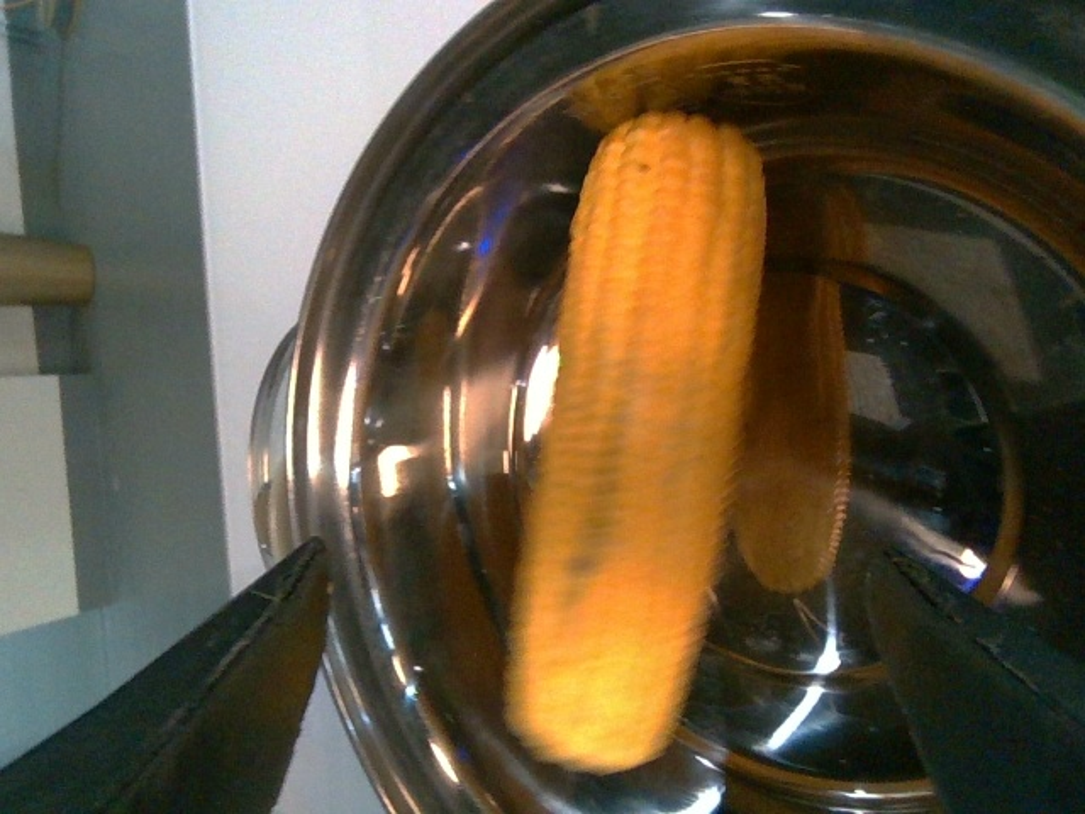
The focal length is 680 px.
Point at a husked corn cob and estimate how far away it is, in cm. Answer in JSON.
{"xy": [616, 572], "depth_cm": 15.9}
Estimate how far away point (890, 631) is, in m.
0.095
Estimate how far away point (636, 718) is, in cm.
16.4
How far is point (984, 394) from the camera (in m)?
0.182
